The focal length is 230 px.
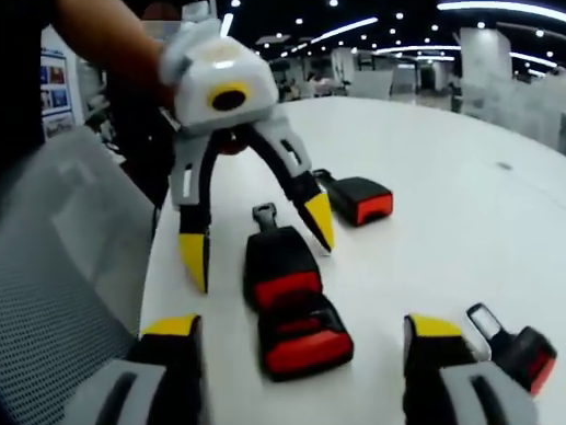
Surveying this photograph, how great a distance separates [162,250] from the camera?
23.8 cm

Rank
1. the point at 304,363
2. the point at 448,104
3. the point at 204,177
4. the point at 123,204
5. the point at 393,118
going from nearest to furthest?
the point at 304,363
the point at 204,177
the point at 123,204
the point at 393,118
the point at 448,104

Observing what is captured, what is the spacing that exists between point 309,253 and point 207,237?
8.2 centimetres

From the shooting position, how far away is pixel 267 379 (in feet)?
0.360

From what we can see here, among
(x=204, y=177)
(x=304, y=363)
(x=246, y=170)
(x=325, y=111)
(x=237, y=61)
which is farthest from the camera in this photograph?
(x=325, y=111)

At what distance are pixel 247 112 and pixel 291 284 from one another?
0.120m

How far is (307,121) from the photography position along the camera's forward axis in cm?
76.6

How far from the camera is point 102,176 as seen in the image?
0.237m

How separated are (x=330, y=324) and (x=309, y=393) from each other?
44 mm

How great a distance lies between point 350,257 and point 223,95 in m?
0.157

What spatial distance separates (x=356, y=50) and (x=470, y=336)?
248.86 inches

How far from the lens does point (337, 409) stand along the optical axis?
87 mm

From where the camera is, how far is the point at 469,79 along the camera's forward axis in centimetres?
273.6

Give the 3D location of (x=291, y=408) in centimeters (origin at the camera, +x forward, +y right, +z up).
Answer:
(9.2, 0.3, -10.6)

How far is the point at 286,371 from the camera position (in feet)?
0.320

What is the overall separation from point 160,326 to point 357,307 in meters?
0.124

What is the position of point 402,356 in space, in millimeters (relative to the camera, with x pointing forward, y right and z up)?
(105, 71, -86)

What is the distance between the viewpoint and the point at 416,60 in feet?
12.720

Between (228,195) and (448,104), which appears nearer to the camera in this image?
(228,195)

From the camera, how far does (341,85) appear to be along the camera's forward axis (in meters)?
4.331

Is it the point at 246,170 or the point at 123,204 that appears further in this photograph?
the point at 246,170

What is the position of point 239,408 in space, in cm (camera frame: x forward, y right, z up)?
(9.4, -2.6, -11.0)

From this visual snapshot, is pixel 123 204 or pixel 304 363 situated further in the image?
pixel 123 204
